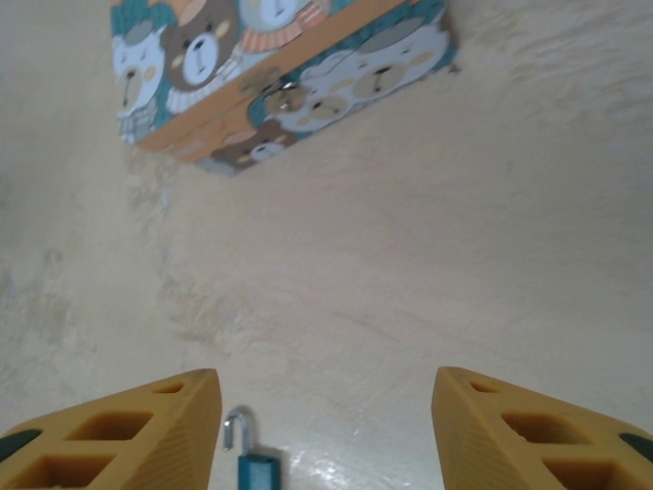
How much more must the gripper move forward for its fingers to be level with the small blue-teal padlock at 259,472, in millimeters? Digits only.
71
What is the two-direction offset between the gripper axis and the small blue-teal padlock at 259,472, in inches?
left by 1.5; down by 5.3
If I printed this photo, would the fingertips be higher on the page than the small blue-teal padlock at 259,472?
yes
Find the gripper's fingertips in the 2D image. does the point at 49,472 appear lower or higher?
lower
